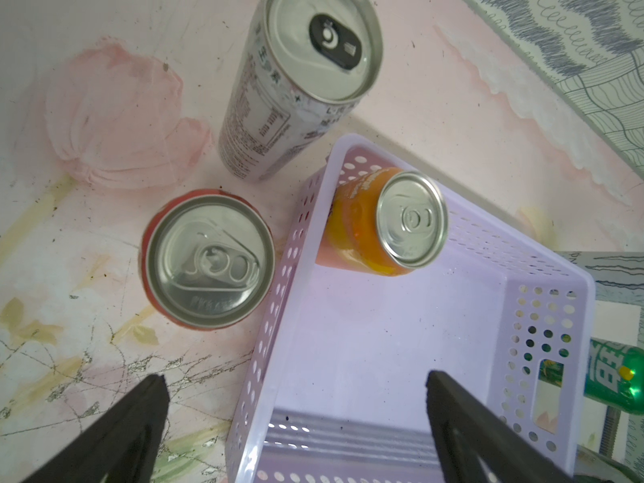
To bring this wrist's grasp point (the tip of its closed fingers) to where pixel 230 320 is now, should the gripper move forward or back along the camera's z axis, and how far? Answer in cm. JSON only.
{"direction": "forward", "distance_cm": 2.3}

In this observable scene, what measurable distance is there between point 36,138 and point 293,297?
0.207m

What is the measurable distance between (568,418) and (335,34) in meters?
0.398

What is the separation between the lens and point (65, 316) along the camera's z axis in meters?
0.175

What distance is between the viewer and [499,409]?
35.4 centimetres

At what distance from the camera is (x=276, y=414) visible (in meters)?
0.242

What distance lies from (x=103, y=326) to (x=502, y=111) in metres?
0.519

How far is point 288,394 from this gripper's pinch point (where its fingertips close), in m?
0.174

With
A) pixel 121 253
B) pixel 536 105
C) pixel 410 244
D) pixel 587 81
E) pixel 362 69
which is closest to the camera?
pixel 362 69

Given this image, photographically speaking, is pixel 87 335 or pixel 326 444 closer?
pixel 87 335

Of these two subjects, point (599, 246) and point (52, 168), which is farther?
point (599, 246)

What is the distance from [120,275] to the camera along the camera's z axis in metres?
0.191

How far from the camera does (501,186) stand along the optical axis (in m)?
0.399

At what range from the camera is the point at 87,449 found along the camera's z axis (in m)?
0.059

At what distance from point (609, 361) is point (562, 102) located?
0.373 meters

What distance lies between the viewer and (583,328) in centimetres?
31.7

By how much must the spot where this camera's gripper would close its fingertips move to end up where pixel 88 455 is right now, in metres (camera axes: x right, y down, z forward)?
(-0.044, -0.003, -0.038)

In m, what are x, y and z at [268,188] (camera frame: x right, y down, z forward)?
(-0.050, -0.046, 0.245)

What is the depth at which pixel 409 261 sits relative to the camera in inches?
6.56

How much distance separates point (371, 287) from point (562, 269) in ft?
0.678

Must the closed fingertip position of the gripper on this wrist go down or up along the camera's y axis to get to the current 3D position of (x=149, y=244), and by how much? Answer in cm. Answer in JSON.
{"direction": "up", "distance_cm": 4.7}

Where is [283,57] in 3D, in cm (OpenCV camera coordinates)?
(-1.5, -6.7, 10.2)

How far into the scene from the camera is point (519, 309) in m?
0.369

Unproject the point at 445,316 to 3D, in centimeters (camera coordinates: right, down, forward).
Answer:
(14.5, 8.3, 34.0)

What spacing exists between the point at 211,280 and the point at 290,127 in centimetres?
7.6

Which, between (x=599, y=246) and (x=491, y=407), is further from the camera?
(x=599, y=246)

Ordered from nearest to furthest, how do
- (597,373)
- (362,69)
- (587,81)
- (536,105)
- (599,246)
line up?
(362,69), (597,373), (536,105), (587,81), (599,246)
